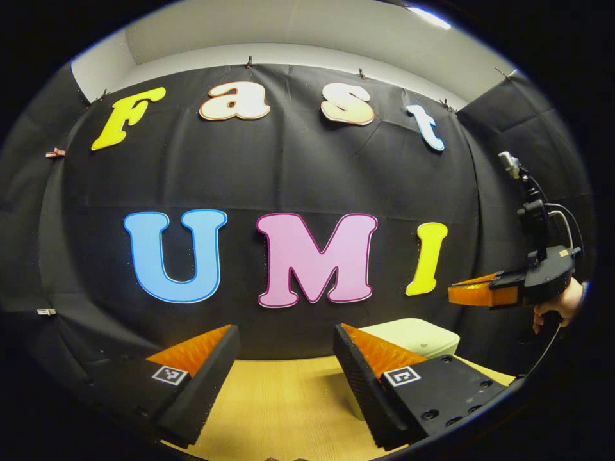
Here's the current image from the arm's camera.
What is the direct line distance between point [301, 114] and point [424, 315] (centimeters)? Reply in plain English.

Close to 94.4cm.

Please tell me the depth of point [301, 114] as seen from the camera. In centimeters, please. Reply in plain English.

Roughly 57.4cm from the viewpoint.

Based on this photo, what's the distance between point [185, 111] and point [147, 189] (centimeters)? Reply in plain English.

That's roughly 34.3cm.

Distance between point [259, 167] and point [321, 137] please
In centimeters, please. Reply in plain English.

Just about 22.3cm.

